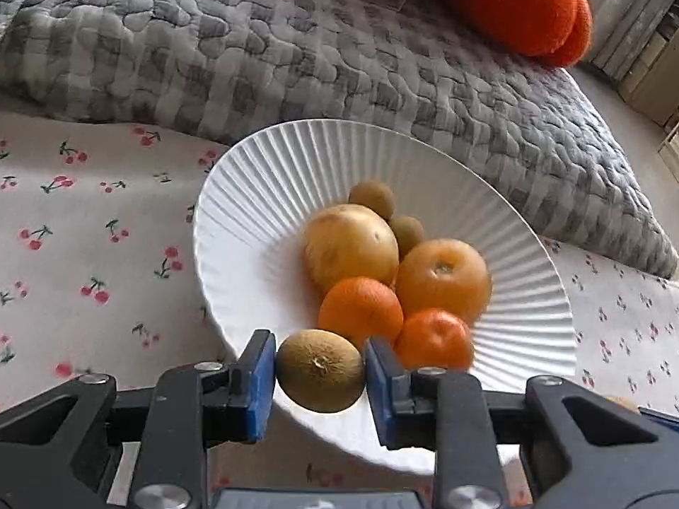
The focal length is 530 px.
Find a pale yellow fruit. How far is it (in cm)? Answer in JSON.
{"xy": [320, 370], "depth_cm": 13.3}
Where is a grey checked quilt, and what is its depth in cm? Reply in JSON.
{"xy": [206, 42], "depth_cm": 29.9}
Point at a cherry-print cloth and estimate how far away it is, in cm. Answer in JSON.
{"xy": [34, 259], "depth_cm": 22.7}
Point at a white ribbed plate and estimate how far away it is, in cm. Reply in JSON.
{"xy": [257, 201], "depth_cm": 26.3}
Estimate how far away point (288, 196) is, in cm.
28.1
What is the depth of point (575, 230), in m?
0.393
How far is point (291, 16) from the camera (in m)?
0.335
